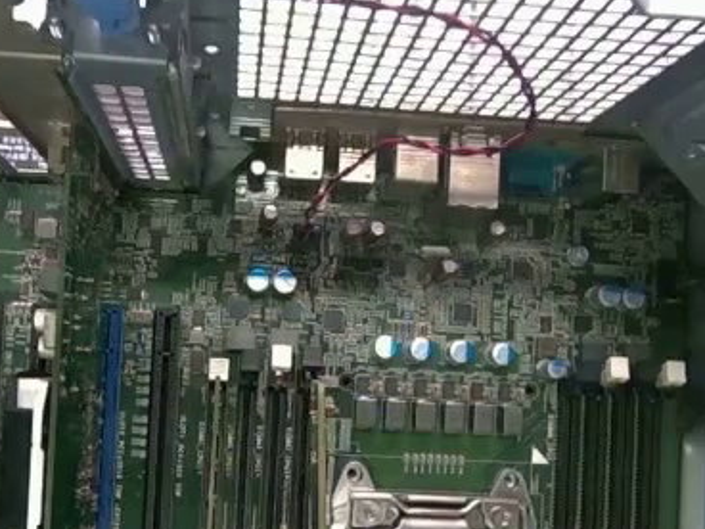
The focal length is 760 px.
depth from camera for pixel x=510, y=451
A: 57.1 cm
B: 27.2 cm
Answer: B
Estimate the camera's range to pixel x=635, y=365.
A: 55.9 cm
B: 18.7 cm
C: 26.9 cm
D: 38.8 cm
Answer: C
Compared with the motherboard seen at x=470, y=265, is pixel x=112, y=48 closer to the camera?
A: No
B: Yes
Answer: B
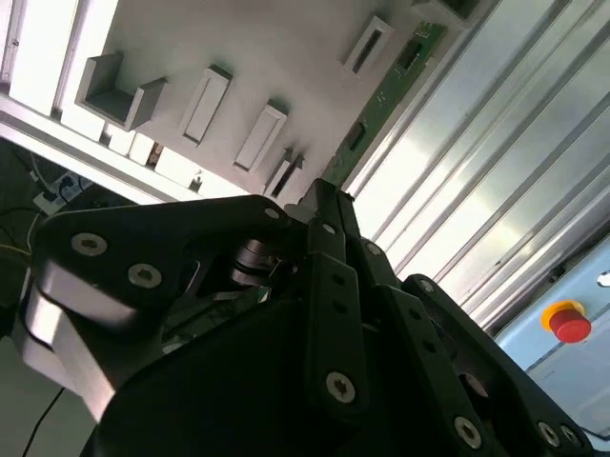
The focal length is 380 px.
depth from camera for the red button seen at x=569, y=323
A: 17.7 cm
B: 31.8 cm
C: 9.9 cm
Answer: B
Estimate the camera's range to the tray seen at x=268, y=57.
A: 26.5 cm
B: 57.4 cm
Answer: A
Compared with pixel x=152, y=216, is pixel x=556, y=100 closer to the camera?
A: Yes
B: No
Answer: B
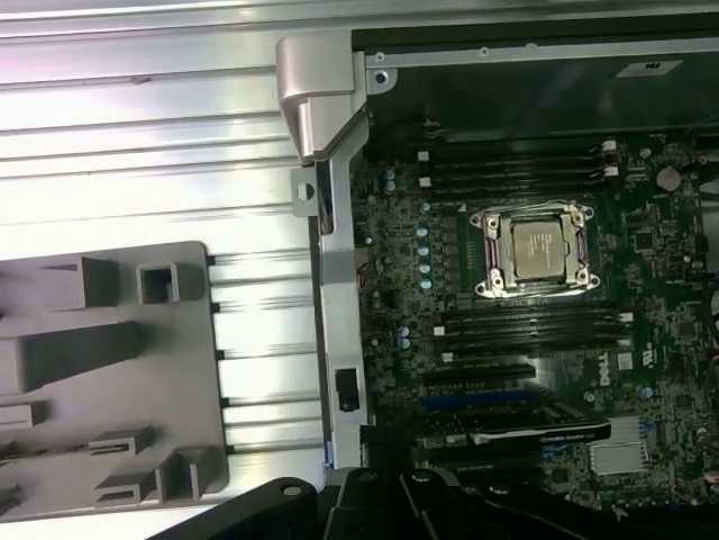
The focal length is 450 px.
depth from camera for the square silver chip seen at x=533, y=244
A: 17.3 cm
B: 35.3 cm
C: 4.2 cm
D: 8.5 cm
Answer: B
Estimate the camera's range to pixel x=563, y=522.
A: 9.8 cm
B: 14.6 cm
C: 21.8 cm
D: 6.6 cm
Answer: A
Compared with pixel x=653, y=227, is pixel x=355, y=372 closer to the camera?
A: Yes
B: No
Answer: A
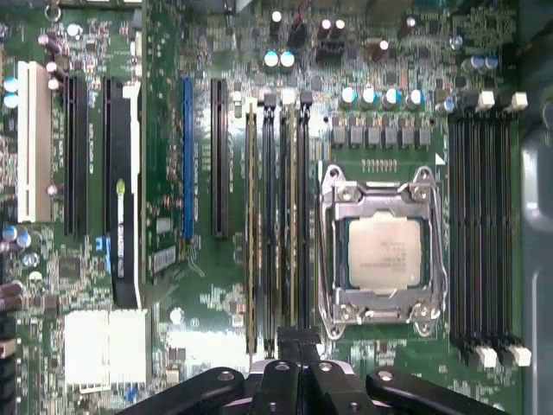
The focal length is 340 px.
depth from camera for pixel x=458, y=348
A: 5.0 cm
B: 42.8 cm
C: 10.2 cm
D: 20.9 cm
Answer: D
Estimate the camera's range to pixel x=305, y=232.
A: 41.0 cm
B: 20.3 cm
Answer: B
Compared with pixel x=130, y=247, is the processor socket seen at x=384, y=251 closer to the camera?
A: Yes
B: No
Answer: B
